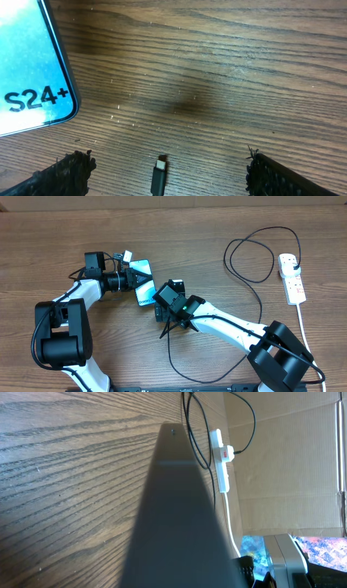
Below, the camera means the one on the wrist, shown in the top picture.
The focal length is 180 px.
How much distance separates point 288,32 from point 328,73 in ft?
0.133

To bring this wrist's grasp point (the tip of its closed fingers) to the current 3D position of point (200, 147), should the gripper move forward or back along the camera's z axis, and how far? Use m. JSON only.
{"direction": "forward", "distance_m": 0.047}

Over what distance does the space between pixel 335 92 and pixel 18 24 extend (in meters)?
0.188

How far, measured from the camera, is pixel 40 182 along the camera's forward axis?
60 mm

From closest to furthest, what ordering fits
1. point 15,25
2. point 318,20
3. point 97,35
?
point 15,25, point 318,20, point 97,35

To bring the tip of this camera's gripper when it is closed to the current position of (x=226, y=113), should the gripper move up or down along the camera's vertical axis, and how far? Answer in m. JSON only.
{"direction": "up", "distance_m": 0.023}

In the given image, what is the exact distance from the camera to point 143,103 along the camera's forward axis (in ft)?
0.486

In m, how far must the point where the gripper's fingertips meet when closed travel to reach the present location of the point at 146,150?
0.059

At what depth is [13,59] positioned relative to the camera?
7.2 centimetres

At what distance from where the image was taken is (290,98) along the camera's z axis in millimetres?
130

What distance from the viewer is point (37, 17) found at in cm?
7.0

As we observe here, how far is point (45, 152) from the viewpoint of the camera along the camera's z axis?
16.5 cm

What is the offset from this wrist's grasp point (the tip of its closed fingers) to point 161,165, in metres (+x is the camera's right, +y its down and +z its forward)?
(-0.009, 0.021, 0.048)

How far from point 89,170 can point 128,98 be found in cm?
6.8

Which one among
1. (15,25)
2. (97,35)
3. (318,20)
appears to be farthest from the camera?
(97,35)

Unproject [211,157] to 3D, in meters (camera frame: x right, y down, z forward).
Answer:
(0.031, 0.048, 0.141)

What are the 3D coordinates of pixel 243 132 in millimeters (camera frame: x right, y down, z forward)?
(55, 27, 136)

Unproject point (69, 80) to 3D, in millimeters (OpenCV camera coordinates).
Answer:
(-47, -8, 80)

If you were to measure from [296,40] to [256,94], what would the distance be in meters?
0.048

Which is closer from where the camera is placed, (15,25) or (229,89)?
(15,25)

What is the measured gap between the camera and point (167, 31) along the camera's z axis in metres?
0.142

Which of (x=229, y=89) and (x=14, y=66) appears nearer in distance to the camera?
(x=14, y=66)

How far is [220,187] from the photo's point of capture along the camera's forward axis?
0.140 metres

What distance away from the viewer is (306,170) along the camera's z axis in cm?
13.0

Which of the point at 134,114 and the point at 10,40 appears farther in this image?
the point at 134,114

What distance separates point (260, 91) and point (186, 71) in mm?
59
